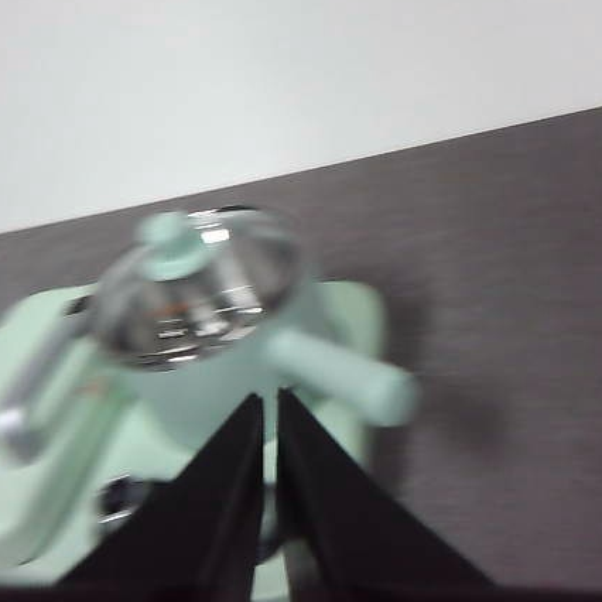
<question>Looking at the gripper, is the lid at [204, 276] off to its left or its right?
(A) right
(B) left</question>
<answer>B</answer>
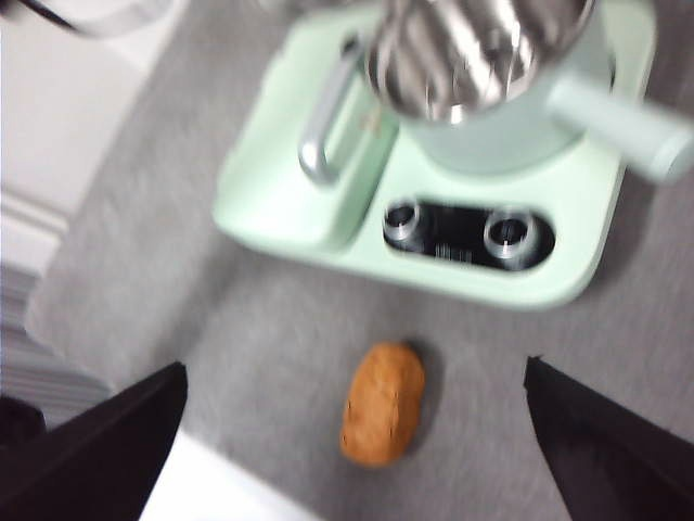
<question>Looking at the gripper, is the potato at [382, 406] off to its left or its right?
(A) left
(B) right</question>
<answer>B</answer>
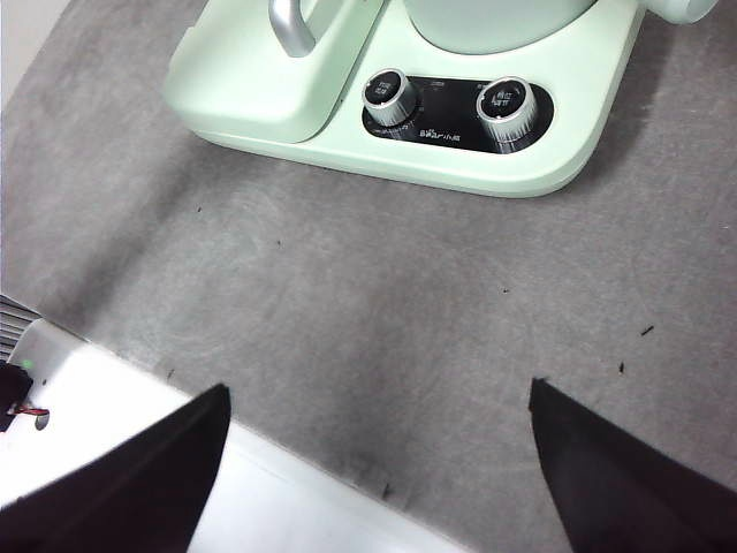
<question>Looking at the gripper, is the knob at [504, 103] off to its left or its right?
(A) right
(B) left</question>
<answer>A</answer>
